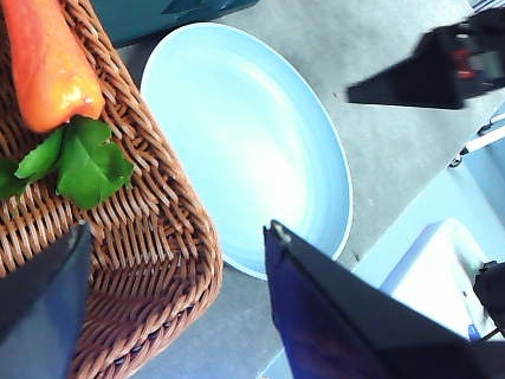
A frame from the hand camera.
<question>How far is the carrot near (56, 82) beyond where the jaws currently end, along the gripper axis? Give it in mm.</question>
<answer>Measured along the approach axis, the fingertips are short of the carrot near (56, 82) by 132 mm.</answer>
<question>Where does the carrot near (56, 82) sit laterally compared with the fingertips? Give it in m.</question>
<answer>The side offset from the fingertips to the carrot near (56, 82) works out to 0.058 m to the left.</answer>
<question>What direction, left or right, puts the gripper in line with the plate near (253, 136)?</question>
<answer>From the hand's current position, the plate near (253, 136) is to the right.</answer>
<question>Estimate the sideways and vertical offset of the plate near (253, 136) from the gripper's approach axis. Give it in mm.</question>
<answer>To line the gripper up with the plate near (253, 136) in its own frame, it should move 59 mm to the right and 80 mm down.</answer>
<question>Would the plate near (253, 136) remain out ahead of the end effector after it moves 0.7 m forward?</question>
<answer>nope</answer>
